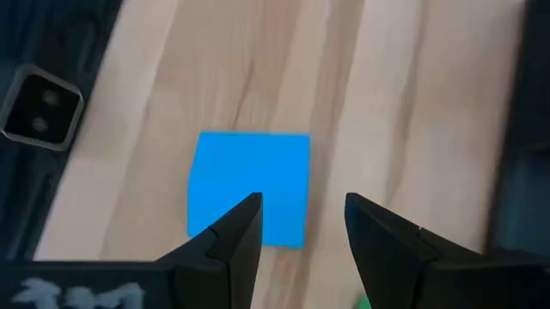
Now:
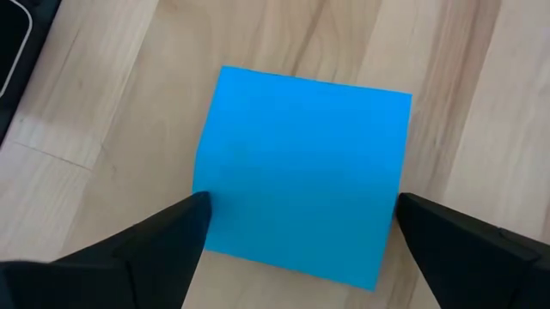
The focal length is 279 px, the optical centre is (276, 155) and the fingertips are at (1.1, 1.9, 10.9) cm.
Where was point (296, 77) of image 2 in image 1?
[242, 133]
